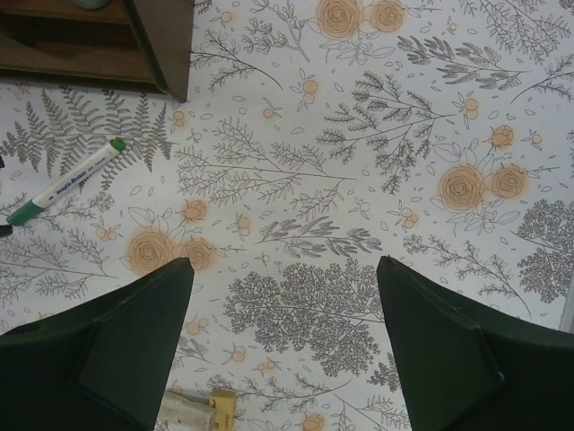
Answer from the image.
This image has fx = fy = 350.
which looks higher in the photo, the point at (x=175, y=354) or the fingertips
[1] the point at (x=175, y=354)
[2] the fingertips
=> 2
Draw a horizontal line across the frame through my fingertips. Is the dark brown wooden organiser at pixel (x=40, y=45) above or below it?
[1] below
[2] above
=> 2
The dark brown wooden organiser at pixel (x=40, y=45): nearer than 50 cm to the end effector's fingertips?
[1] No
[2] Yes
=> 2
